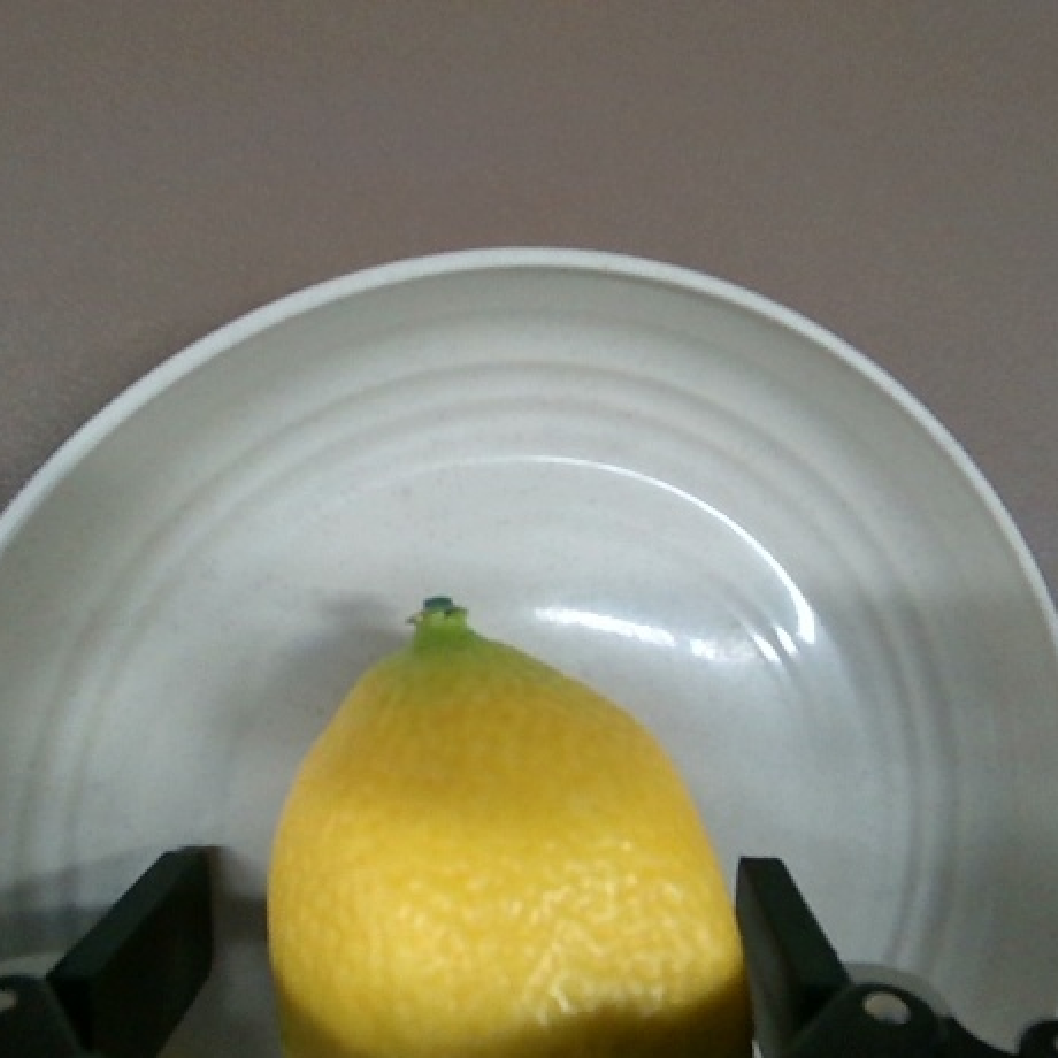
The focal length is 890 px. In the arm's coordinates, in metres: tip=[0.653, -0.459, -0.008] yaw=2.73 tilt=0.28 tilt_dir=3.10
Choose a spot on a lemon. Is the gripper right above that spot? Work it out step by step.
Lemon: pixel (500, 898)
Where the gripper would land: (475, 898)
Error right in the picture ≈ -0.009 m (measured parallel to the ground, though from here the point appears right of the landing spot)
Error up in the picture ≈ 0.023 m
Picture right, in the arm's axes = (cos(yaw), sin(yaw)) = (cos(2.73), sin(2.73)) = (-0.916, 0.400)
Picture up, in the arm's axes = (-sin(yaw), cos(yaw)) = (-0.400, -0.916)
Move = error right × picture right + error up × picture up = -0.009 × (-0.916, 0.400) + 0.023 × (-0.400, -0.916) = (-0.001, -0.025) m
Goal = tip + move = (0.653, -0.459) + (-0.001, -0.025) = (0.652, -0.484) m
Length of the move = √((-0.001)² + (-0.025)²) = 0.025 m
Lined up (within 0.02 m)? 0.025 ≥ 0.02, so no
